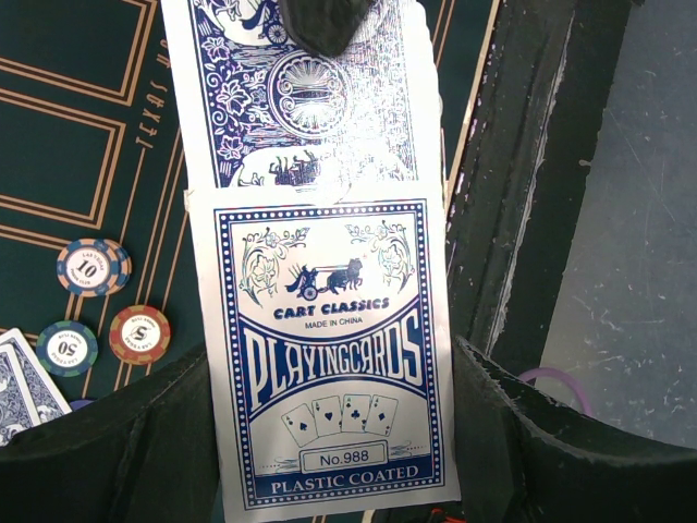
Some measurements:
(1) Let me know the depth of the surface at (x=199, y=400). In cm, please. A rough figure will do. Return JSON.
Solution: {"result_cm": 10}
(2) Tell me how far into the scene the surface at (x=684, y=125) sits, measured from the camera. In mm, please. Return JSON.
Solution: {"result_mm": 406}
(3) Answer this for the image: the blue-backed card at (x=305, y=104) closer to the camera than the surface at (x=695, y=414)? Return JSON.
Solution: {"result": true}
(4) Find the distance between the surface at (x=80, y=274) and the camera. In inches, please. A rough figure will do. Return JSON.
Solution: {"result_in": 13}
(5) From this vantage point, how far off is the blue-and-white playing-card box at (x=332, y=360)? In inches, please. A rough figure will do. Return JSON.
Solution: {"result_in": 5}
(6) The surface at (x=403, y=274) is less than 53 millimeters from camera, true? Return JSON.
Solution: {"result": false}
